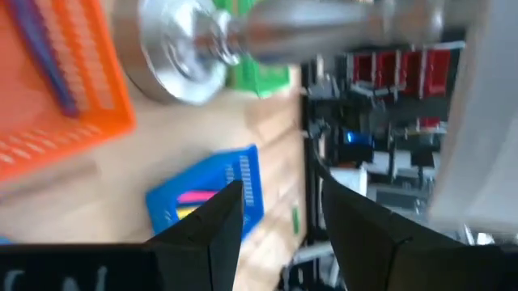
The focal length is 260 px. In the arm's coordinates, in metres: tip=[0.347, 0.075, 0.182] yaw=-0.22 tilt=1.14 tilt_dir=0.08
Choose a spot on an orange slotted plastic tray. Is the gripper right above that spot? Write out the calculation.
Orange slotted plastic tray: at (44, 137)
Where the gripper would land: (47, 166)
Offset right in the picture ≈ -0.009 m
Offset up in the picture ≈ 0.022 m
Picture right, in the arm's axes = (cos(yaw), sin(yaw)) = (cos(-0.22), sin(-0.22)) = (0.976, -0.218)
Picture up, in the arm's axes = (-sin(yaw), cos(yaw)) = (0.218, 0.976)
Move = offset right × picture right + offset up × picture up = -0.009 × (0.976, -0.218) + 0.022 × (0.218, 0.976) = (-0.004, 0.023) m
Target = tip + move = (0.347, 0.075) + (-0.004, 0.023) = (0.343, 0.098) m
Length of the move = √((-0.004)² + 0.023²) = 0.023 m
Lined up (within 0.02 m)? 0.023 ≥ 0.02, so no
